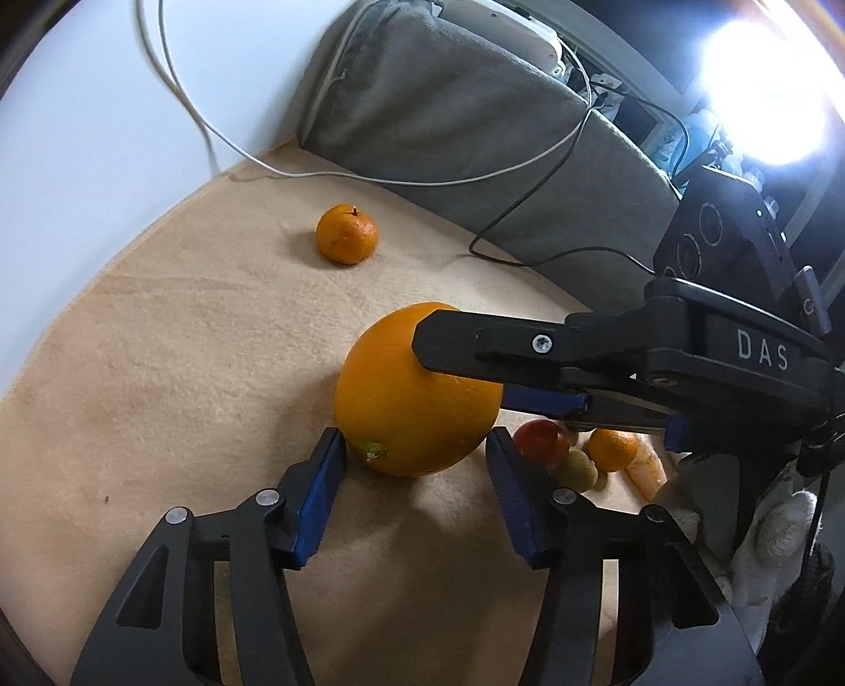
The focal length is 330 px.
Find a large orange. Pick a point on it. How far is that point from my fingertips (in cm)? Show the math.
Where the fingertips would meet: at (416, 435), depth ≈ 13.1 cm
Large orange: at (418, 391), depth ≈ 9.2 cm
Forward = object depth - fingertip depth = 9.2 - 13.1 = -3.9 cm
Right of the fingertips ≈ 0.1 cm
Down from the fingertips ≈ -2.3 cm
Straight-line distance = √(forward² + right² + down²) = √((-3.9)² + 0.1² + (-2.3)²) = 4.5 cm
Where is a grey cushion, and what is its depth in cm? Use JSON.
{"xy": [476, 116], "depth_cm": 23.9}
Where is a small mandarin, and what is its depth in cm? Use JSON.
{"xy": [347, 234], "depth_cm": 18.2}
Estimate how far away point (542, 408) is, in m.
0.13
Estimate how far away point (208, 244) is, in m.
0.15
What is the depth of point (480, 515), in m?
0.13
